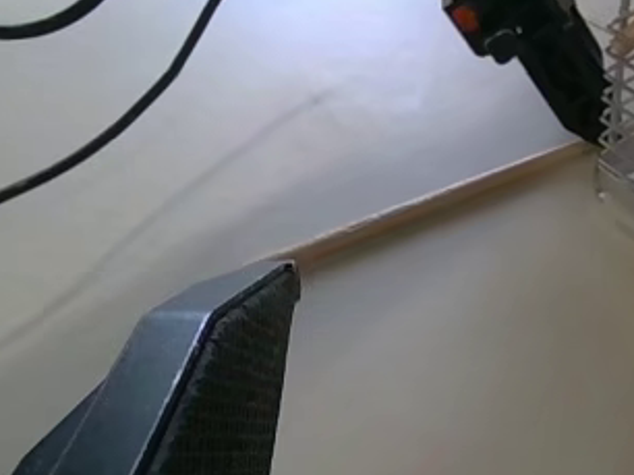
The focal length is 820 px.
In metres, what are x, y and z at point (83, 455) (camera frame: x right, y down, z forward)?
(-0.017, 0.016, 0.063)

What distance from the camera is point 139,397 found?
68 mm

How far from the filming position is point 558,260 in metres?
0.32

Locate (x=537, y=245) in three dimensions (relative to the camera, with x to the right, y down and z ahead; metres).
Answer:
(0.090, 0.003, 0.327)

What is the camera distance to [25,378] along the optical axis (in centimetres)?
32.1

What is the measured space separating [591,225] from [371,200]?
97 mm

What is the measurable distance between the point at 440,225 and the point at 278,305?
0.26 meters

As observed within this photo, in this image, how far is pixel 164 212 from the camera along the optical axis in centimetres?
38.1

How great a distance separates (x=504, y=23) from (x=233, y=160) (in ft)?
0.48

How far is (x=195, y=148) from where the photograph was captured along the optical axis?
0.41m

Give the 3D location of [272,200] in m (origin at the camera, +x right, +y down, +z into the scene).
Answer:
(-0.019, -0.017, 0.376)

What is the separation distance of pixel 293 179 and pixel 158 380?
1.043 feet

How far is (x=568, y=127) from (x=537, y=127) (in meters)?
0.02

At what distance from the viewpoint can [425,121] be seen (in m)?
0.40

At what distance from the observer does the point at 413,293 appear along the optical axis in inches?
12.54

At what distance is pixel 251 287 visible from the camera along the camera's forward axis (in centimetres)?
8.5

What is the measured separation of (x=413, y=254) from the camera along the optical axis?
335 mm

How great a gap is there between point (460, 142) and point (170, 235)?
14.0cm
